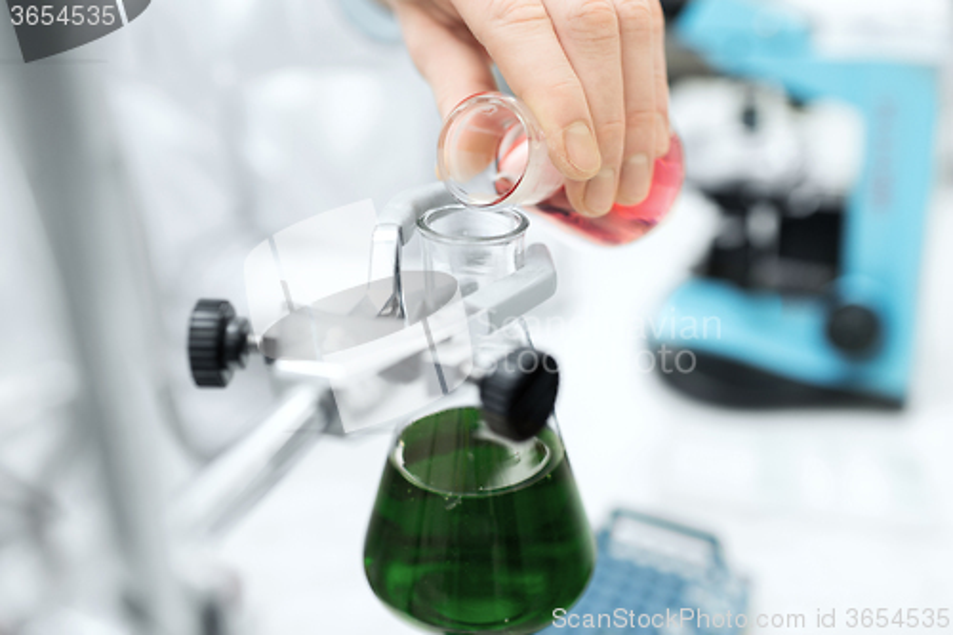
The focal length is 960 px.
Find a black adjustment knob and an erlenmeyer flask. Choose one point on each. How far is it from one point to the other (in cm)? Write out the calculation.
Black adjustment knob: at (521, 393), depth: about 29.5 cm
Erlenmeyer flask: at (475, 481), depth: about 32.6 cm
Difference in the image plane: about 3.5 cm
Depth difference = 32.6 - 29.5 = 3.1 cm
Straight-line distance = sqrt(difference in the image plane^2 + depth difference^2) = sqrt(3.5^2 + 3.1^2) = 4.7 cm
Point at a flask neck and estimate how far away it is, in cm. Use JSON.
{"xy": [473, 243], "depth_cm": 30.1}
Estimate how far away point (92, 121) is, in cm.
36.4
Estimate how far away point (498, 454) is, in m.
0.329
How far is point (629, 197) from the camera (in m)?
0.375
